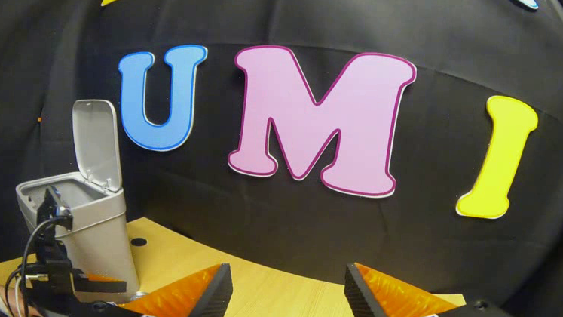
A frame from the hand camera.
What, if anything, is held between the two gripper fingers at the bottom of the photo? The gripper is not holding anything between its fingers.
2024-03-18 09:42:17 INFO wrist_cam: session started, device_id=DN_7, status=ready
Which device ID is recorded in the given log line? DN_7
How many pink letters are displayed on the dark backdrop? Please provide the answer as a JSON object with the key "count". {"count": 1}
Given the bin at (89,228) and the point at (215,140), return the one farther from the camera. The point at (215,140)
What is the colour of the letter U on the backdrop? The letter U is blue.
